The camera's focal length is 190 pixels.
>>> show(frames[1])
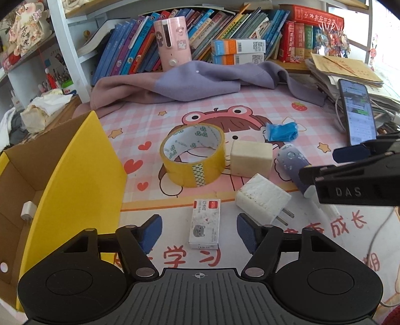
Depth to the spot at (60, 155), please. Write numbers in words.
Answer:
twenty-two centimetres
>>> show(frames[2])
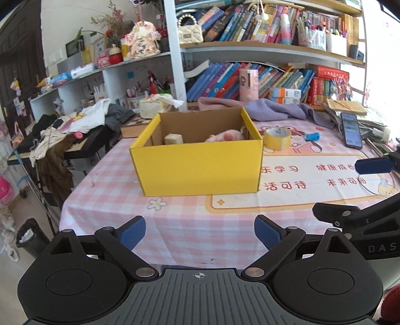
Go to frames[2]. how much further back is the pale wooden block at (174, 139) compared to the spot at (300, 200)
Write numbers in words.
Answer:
sixteen centimetres
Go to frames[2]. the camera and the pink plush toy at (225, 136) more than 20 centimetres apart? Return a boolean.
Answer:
true
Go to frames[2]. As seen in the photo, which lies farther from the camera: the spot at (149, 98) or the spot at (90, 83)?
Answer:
the spot at (90, 83)
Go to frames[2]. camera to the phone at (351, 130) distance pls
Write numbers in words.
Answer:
fifty centimetres
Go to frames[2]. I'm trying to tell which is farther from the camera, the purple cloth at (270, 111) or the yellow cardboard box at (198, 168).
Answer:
the purple cloth
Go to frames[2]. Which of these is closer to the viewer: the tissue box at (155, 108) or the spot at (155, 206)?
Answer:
the spot at (155, 206)
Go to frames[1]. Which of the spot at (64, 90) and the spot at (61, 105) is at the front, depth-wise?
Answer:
the spot at (61, 105)
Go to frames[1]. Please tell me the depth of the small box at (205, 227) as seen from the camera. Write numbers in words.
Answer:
nineteen centimetres
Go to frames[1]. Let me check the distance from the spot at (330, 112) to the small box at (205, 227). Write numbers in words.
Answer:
thirty-eight centimetres
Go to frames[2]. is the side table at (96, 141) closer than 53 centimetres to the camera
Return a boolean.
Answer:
false
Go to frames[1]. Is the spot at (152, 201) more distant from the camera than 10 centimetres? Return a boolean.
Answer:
true
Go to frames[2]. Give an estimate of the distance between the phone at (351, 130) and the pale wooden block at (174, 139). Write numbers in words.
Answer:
sixty-three centimetres
